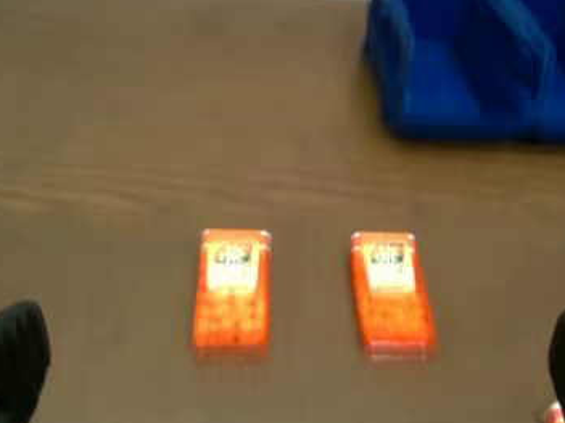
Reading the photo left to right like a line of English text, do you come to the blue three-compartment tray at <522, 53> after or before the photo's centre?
after
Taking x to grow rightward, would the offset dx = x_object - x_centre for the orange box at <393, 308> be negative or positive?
positive
